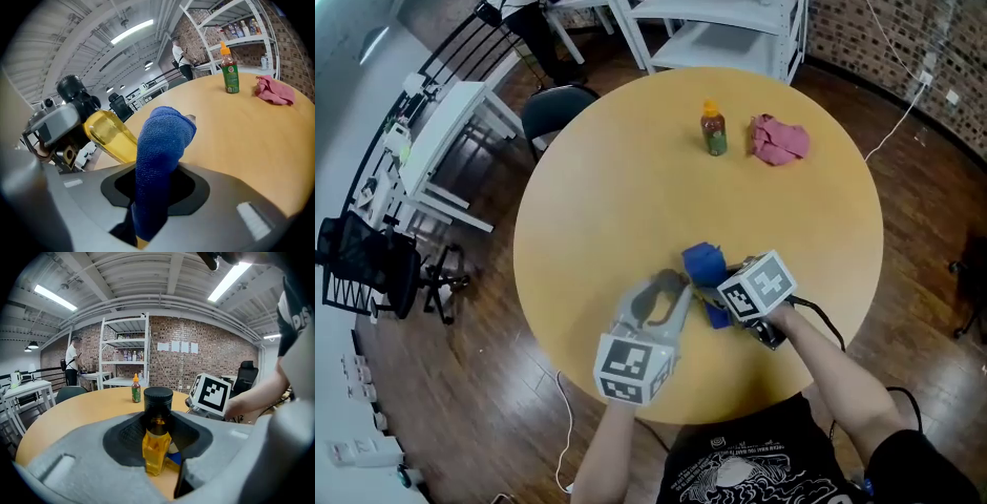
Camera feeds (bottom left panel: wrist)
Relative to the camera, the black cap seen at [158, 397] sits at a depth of 0.08 metres.
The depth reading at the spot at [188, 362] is 1.97 metres.
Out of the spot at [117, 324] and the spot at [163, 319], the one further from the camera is the spot at [163, 319].
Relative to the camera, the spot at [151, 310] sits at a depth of 1.72 metres.
